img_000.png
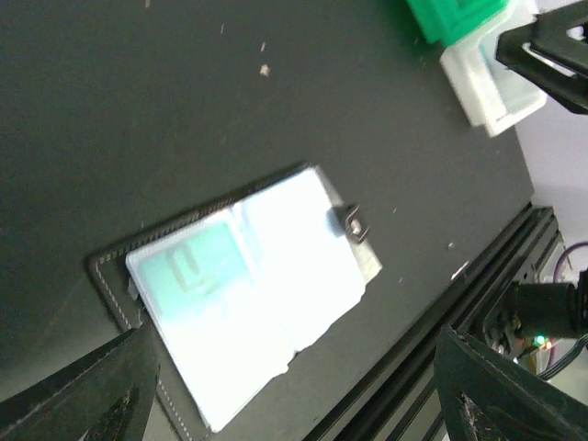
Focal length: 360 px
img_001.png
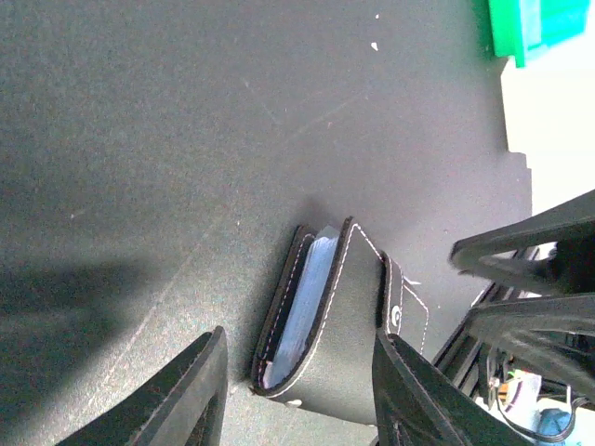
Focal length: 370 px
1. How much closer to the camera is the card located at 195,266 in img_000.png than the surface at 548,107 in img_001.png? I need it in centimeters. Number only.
21.6
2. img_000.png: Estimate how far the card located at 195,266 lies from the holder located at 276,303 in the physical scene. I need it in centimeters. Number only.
5.4
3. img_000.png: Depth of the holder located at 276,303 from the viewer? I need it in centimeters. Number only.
21.0
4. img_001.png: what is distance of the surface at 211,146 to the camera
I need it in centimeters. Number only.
12.4
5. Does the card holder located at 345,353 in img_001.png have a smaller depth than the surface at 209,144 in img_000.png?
Yes.
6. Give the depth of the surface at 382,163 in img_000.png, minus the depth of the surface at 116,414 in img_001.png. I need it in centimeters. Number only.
26.1
